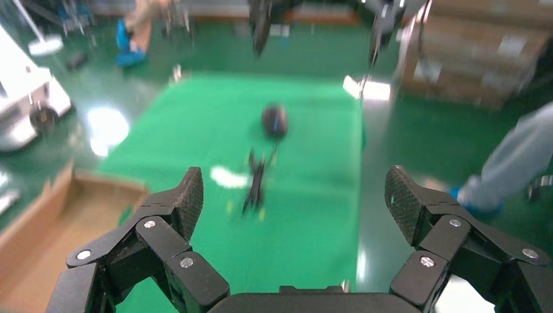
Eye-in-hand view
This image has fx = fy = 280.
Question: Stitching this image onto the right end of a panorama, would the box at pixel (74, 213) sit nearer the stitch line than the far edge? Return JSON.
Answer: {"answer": "yes"}

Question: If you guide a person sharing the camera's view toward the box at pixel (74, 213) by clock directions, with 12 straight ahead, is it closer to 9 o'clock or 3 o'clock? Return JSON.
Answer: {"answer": "9 o'clock"}

